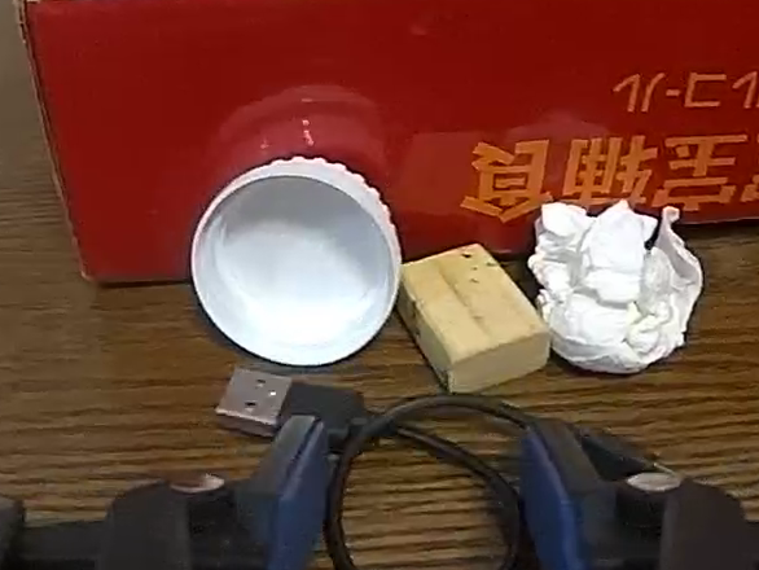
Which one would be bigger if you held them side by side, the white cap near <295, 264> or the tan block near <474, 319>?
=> white cap
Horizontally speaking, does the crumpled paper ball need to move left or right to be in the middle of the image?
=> left
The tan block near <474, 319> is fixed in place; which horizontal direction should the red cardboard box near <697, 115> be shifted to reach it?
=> left
